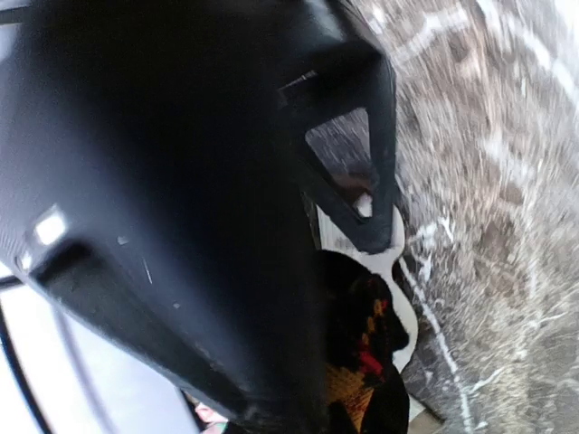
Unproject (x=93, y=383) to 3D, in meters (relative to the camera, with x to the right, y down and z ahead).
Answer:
(-0.262, 0.230, 0.335)

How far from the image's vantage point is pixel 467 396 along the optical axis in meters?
0.19

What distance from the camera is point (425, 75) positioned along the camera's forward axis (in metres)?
0.17

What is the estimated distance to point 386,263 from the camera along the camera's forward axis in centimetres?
22.8

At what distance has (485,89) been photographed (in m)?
0.15

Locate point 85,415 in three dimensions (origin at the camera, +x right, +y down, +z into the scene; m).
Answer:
(-0.274, 0.275, 0.311)

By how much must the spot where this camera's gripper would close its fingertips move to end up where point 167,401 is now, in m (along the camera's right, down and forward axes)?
(-0.175, 0.224, 0.300)

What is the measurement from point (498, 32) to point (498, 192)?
0.10 metres

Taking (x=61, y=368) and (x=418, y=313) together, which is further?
(x=61, y=368)

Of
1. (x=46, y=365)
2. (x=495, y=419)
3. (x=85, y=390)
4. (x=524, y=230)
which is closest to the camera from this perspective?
(x=524, y=230)

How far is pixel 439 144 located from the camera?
0.18 meters

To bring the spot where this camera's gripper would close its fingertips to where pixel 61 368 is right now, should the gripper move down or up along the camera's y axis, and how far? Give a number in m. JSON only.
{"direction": "down", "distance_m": 0.149}

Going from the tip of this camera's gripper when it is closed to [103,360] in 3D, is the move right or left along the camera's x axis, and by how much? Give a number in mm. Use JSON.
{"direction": "left", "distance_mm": 253}

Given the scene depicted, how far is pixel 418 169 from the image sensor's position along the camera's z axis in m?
0.20

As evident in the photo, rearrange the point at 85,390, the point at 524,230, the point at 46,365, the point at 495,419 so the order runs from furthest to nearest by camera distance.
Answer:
the point at 85,390, the point at 46,365, the point at 495,419, the point at 524,230

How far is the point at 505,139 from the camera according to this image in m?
0.15

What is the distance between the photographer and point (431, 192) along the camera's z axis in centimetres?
19.1

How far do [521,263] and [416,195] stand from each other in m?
0.09

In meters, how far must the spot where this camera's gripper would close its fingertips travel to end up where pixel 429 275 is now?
0.15

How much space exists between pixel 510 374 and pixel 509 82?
0.654 feet

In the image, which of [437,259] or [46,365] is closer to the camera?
[437,259]

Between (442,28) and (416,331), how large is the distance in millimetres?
221

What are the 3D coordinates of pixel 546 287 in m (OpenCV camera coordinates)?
(0.167, 0.044, 0.142)

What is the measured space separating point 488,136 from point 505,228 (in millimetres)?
57

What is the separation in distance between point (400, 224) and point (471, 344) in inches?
4.24

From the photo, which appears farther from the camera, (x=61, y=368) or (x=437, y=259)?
(x=61, y=368)

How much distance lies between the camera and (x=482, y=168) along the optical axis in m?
0.16
